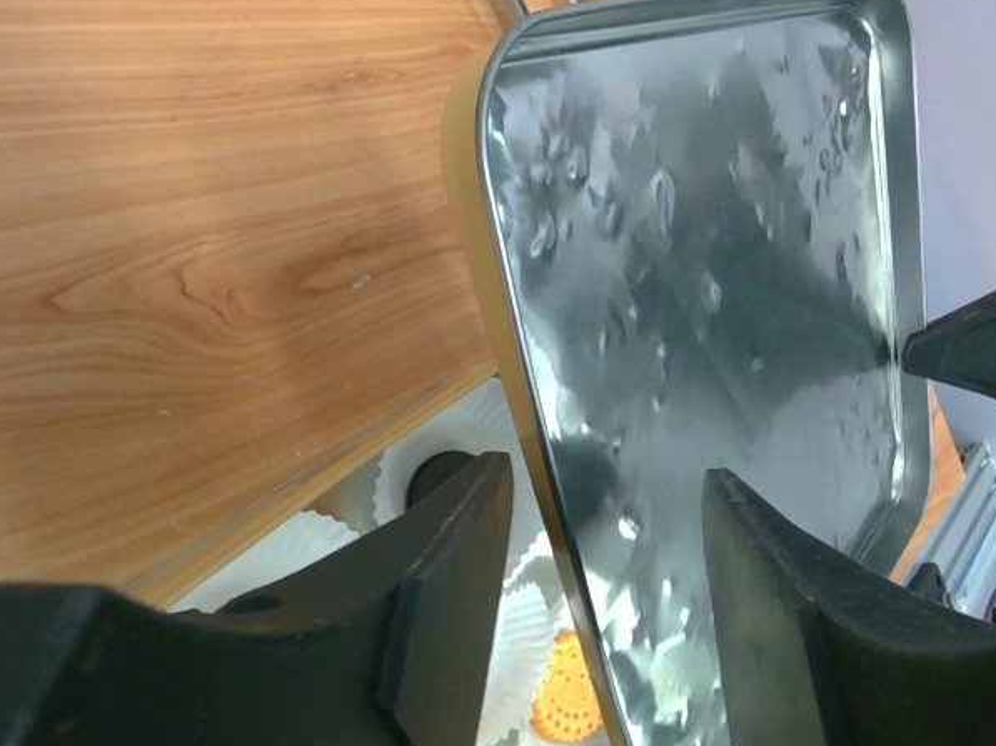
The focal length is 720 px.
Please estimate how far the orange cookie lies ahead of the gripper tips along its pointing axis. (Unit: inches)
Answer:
0.4
